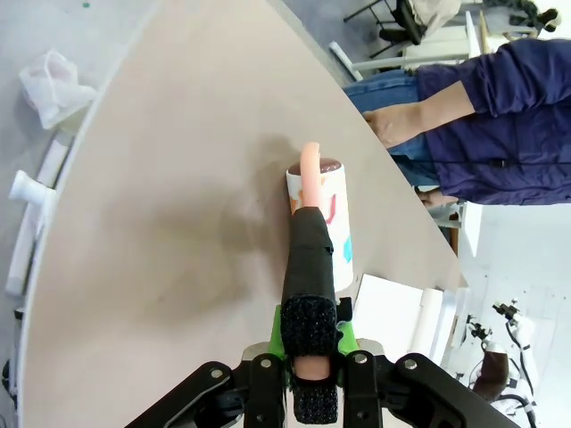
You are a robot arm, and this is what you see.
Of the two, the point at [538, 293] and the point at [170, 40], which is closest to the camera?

the point at [170, 40]

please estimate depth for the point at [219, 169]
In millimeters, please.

approx. 205 millimeters

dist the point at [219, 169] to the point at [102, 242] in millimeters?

approx. 88 millimeters

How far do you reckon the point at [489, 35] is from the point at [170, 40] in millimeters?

approx. 3211 millimeters

